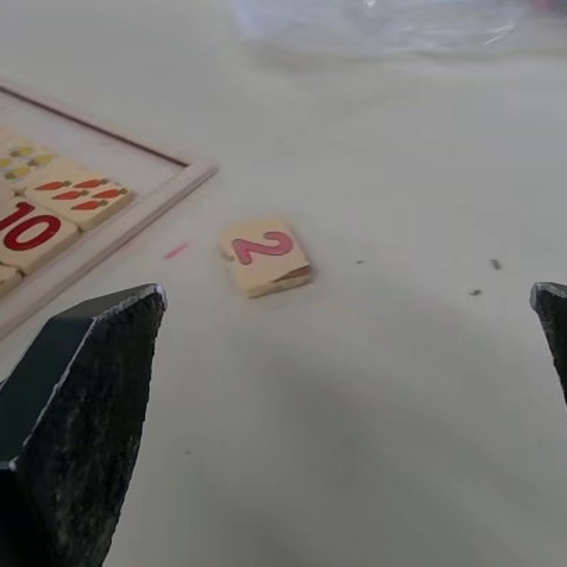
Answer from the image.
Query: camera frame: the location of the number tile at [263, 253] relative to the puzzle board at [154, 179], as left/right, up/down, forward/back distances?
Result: 4.8 centimeters right / 3.2 centimeters down / 3.3 centimeters back
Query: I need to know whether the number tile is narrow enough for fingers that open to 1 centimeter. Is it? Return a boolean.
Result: false
